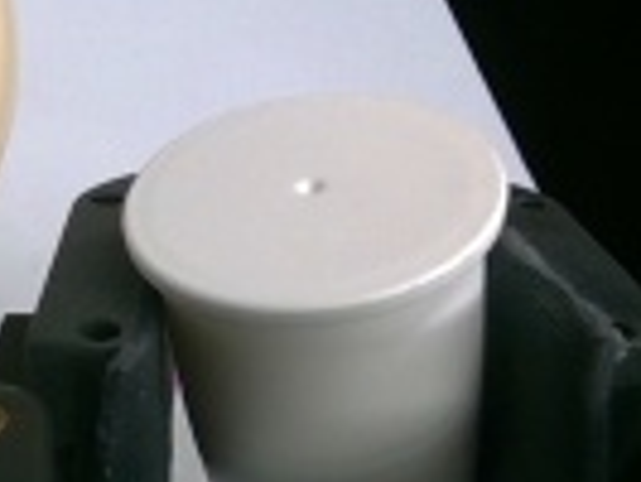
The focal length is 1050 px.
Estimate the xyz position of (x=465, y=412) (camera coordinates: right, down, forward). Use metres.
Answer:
(0.013, 0.015, 0.094)

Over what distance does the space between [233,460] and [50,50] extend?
8.54 inches

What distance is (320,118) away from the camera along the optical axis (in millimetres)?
108

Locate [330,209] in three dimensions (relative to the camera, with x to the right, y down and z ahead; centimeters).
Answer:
(0.1, -0.3, 9.3)

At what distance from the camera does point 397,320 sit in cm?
8.6

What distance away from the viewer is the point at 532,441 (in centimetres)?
9.0

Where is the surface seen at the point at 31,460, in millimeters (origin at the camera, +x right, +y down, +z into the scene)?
(-20, 15, 69)

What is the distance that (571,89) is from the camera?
804 millimetres

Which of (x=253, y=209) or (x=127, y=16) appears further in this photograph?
(x=127, y=16)

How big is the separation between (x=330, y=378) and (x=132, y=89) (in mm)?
233

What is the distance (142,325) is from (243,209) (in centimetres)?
1.5

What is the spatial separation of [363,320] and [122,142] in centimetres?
22.0

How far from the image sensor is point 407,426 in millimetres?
91

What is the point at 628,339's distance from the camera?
0.082 m

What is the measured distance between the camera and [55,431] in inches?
3.14

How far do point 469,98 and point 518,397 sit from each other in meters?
0.400

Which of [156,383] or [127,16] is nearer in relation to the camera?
[156,383]

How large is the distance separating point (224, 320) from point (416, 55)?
0.387 meters

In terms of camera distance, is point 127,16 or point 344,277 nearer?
point 344,277

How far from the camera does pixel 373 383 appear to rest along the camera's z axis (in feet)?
0.288

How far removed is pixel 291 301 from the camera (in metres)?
0.084
